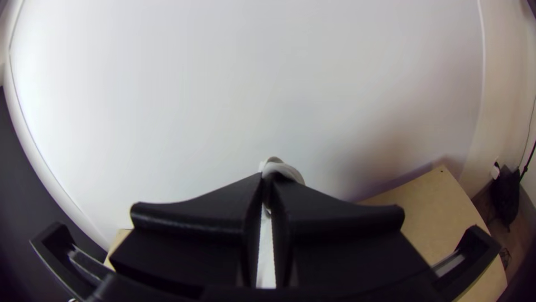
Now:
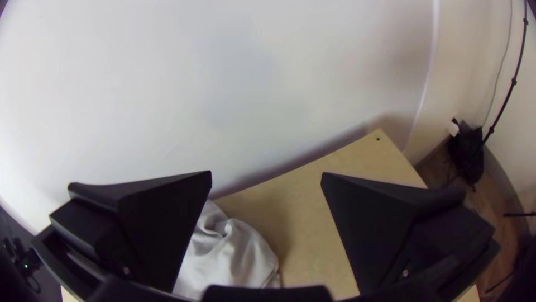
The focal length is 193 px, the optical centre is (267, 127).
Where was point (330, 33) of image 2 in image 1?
[422, 99]
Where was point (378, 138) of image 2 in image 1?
[442, 171]
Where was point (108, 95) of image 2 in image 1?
[287, 119]
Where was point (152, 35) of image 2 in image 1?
[335, 87]
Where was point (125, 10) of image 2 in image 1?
[321, 65]
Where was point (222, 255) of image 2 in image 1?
hidden
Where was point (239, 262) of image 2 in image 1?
hidden
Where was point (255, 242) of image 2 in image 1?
hidden
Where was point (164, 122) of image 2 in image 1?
[322, 147]
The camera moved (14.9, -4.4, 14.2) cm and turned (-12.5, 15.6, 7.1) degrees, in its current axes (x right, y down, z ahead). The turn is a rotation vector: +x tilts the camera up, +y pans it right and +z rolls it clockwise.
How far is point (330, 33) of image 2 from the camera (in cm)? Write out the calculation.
Same point in image 1: (422, 99)
Lens distortion: too large to triangulate
Depth ≈ 23.4 cm
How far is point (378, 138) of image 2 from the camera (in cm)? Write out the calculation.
Same point in image 1: (442, 171)
Lens distortion: too large to triangulate
Depth ≈ 32.2 cm
